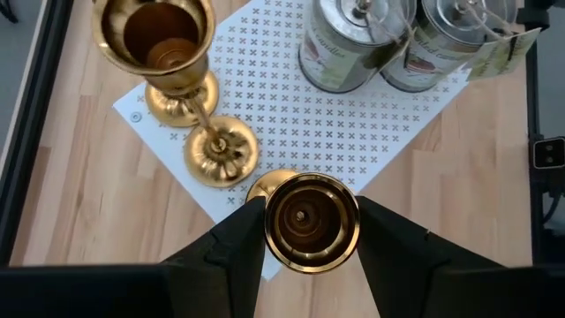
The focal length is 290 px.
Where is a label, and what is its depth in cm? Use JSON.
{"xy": [328, 61], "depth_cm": 23.4}
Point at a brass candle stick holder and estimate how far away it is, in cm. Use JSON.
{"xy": [154, 34], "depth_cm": 9.7}
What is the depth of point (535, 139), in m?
0.45
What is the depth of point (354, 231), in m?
0.09
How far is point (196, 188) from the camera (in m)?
0.26
